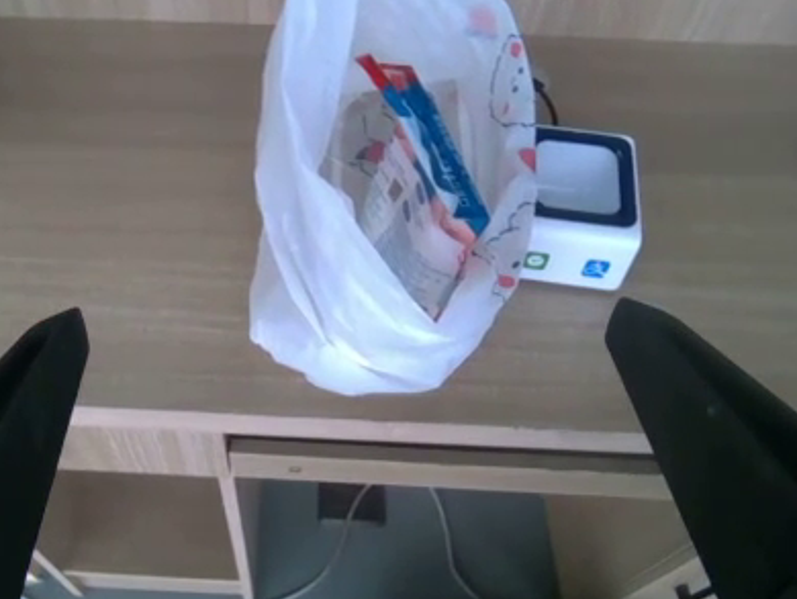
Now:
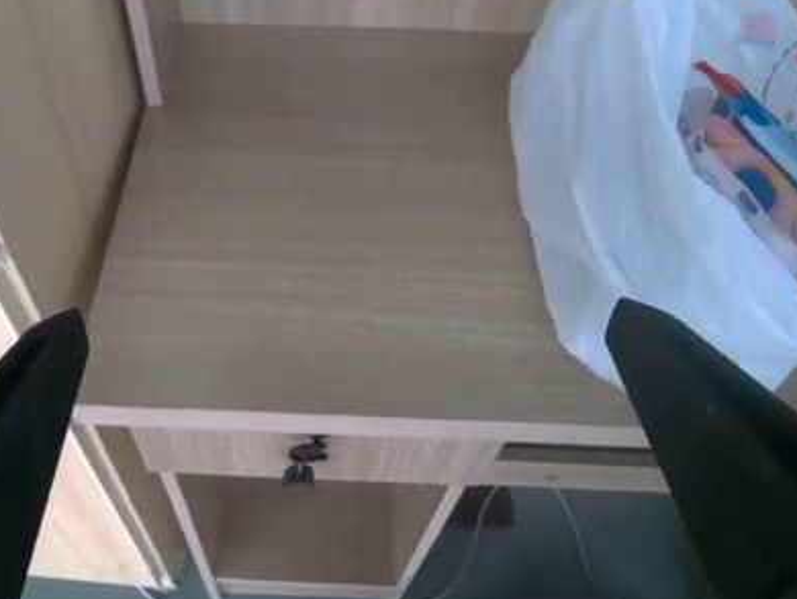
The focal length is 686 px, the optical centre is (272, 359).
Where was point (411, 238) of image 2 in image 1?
[148, 230]
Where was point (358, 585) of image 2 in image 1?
[209, 580]
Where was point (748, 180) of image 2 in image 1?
[420, 172]
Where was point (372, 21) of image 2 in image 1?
[171, 16]
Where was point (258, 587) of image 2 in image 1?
[114, 580]
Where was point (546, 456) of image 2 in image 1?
[279, 448]
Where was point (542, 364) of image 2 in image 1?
[240, 355]
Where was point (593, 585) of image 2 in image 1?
[457, 582]
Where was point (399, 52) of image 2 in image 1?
[194, 47]
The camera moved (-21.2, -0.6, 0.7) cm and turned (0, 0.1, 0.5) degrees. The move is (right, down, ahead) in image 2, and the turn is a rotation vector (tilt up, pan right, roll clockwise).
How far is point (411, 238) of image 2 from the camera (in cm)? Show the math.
Same point in image 1: (148, 230)
Lens distortion: small
Without the rotation = (148, 230) rotated by (0, -0.1, -0.5) degrees = (146, 231)
Parallax in x = 146 − 411 = -265 px
Pixels from centre = 146 − 272 = -126 px
Depth = (focal length × move right − pixels from centre × move ahead) ÷ parallax = (686 × (-21.2) − (-126) × 0.7) ÷ (-265) = (-14543.2 − (-88.2)) ÷ (-265) = -14455 ÷ (-265) = 54.5 cm
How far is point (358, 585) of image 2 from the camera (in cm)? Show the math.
Same point in image 1: (209, 580)
Lens distortion: small
Without the rotation = (209, 580) rotated by (0, -0.1, -0.5) degrees = (210, 581)
Parallax in x = 210 − 358 = -148 px
Pixels from centre = 210 − 272 = -62 px
Depth = (focal length × move right − pixels from centre × move ahead) ÷ parallax = (686 × (-21.2) − (-62) × 0.7) ÷ (-148) = (-14543.2 − (-43.4)) ÷ (-148) = -14499.8 ÷ (-148) = 98.0 cm
